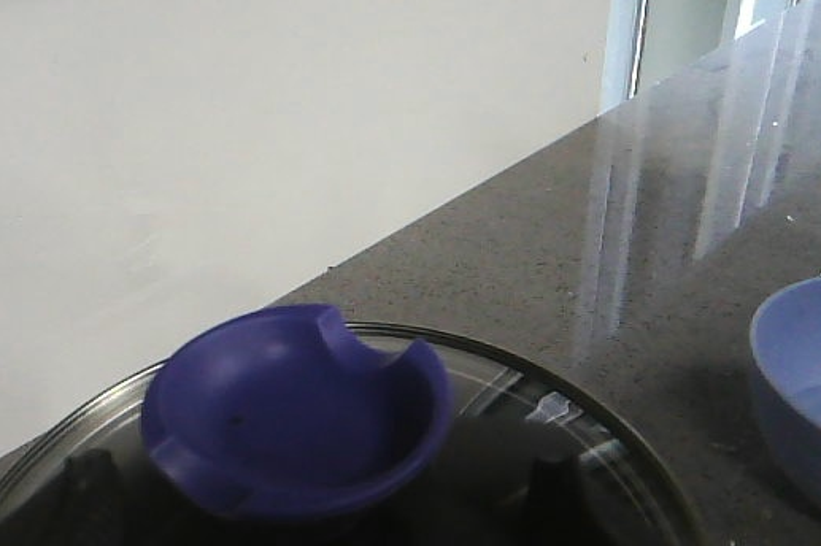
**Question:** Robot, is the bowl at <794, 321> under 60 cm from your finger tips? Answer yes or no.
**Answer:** yes

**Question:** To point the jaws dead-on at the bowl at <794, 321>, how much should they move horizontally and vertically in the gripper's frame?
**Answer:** right: 22.5 cm, down: 7.5 cm

